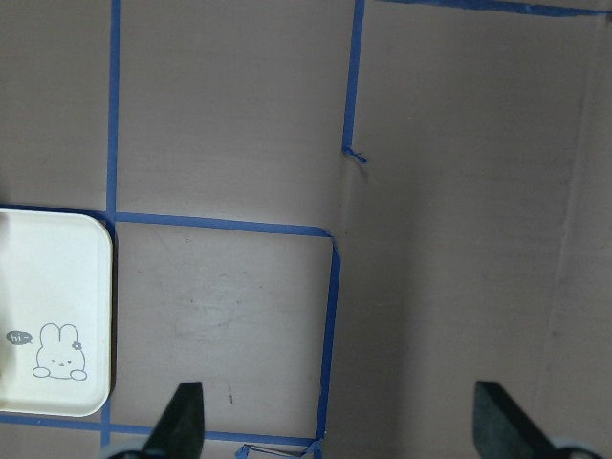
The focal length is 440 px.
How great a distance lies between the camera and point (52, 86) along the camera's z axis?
0.447 m

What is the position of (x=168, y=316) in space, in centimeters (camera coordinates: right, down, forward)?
(-15.0, 9.1, 47.8)

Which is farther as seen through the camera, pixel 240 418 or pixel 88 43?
pixel 240 418

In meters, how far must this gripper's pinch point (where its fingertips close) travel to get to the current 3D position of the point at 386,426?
0.380

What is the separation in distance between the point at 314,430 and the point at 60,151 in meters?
0.404

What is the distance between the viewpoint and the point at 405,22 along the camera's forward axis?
1.448 ft

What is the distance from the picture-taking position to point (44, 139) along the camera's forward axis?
45.4 centimetres

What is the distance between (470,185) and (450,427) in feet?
0.889

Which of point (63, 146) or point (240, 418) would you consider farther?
point (240, 418)

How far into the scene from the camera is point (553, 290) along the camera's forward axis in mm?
477

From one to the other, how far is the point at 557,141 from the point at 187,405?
462 mm

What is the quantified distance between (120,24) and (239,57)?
122 millimetres

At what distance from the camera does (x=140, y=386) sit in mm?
488

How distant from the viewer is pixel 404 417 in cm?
49.4

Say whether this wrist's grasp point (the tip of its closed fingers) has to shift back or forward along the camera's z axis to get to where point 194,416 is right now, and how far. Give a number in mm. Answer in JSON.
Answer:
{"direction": "back", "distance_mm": 26}

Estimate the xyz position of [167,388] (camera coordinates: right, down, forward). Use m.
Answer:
(-0.155, 0.173, 0.489)

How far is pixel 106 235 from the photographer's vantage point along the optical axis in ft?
1.507

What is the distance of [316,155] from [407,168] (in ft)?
0.312

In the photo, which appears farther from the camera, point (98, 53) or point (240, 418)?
point (240, 418)

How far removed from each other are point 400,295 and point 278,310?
0.132 m

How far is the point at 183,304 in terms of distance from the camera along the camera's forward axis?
18.77 inches

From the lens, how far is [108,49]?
0.443m

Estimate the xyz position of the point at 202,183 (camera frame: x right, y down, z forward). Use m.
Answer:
(-0.110, -0.050, 0.461)

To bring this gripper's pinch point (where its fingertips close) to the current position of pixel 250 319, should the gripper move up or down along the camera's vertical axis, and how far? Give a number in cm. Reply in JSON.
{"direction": "down", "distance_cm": 3.8}

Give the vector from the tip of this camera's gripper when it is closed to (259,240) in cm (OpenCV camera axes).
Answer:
(-6.4, -4.8, 30.8)
